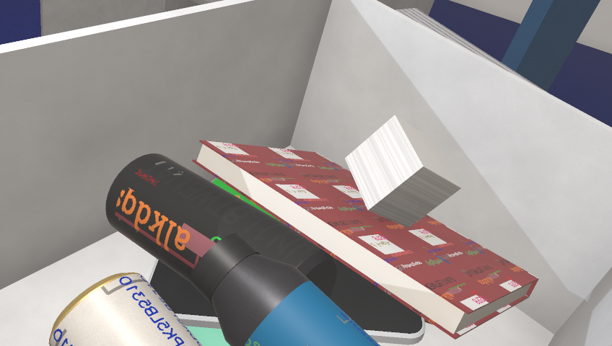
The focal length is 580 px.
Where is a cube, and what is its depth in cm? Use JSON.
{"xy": [401, 173], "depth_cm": 30.3}
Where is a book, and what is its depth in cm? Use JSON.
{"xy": [372, 241], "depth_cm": 28.6}
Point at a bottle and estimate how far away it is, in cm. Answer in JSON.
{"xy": [270, 300], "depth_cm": 23.0}
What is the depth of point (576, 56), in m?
3.046
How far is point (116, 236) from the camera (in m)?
0.426
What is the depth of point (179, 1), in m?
2.223
